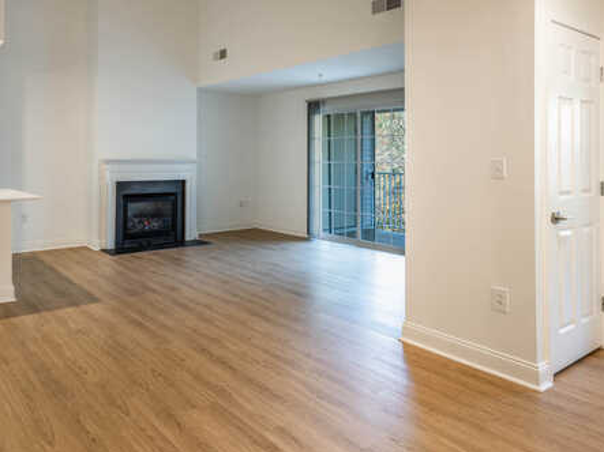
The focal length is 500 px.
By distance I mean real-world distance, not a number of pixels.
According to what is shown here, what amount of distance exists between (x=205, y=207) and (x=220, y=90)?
192 centimetres

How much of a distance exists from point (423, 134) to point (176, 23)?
5152mm

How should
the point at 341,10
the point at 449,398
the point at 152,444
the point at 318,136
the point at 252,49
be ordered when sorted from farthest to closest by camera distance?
1. the point at 318,136
2. the point at 252,49
3. the point at 341,10
4. the point at 449,398
5. the point at 152,444

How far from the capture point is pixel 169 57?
6.99 m

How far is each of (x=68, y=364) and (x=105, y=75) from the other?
460cm

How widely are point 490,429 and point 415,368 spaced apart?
69 cm

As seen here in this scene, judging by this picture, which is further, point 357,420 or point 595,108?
point 595,108

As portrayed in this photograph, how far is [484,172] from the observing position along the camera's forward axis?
2.98 meters

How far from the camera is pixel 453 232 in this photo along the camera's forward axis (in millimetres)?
3153

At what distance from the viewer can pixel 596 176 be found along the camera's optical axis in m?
3.36

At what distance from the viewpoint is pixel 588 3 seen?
317 cm

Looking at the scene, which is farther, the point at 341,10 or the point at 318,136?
the point at 318,136

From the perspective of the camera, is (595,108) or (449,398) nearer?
(449,398)

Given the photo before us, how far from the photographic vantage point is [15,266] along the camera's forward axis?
17.7 feet

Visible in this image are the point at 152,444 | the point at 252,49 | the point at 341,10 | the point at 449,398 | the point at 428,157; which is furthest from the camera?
the point at 252,49

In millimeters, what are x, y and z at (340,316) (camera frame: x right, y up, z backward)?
(288, -708, -4012)

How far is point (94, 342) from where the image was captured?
3.28m

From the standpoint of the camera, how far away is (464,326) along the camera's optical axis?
3141mm

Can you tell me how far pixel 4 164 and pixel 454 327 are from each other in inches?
220

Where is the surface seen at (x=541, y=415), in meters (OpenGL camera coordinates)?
(1.13, -0.90, -2.55)

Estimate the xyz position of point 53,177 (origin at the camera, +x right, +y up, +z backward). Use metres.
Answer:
(-3.33, 0.65, -6.37)

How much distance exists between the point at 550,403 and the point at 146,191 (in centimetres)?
547

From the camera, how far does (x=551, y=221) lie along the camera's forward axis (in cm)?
293
